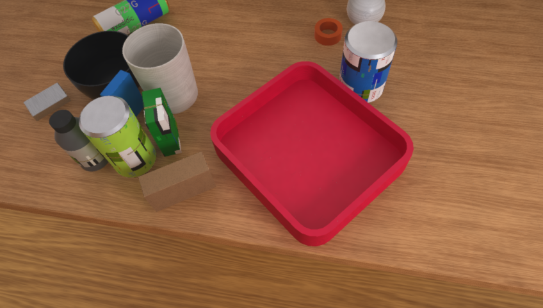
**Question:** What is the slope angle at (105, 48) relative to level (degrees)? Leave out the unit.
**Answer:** 79

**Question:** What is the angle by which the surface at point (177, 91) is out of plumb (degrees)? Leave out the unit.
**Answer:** 2

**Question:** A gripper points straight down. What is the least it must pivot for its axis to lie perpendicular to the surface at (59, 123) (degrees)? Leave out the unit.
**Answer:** 0

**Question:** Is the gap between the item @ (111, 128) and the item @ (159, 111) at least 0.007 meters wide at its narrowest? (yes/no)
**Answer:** yes

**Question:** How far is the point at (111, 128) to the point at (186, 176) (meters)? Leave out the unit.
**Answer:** 0.112

